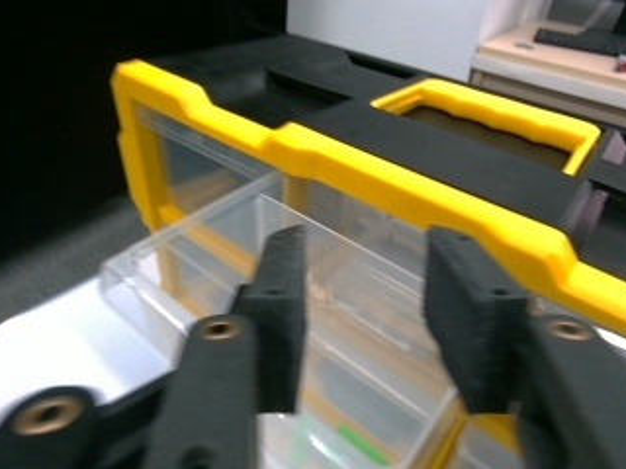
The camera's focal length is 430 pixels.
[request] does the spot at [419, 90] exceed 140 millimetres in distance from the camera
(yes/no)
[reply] yes
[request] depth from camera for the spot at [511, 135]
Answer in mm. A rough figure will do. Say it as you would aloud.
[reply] two hundred forty-eight millimetres
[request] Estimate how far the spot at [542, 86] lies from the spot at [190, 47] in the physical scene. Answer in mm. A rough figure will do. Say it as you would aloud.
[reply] one thousand one hundred eight millimetres
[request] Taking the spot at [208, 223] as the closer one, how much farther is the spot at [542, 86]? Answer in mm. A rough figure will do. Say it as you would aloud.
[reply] nine hundred twenty-three millimetres
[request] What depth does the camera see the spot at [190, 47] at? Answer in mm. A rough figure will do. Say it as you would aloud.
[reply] one thousand four hundred forty-eight millimetres
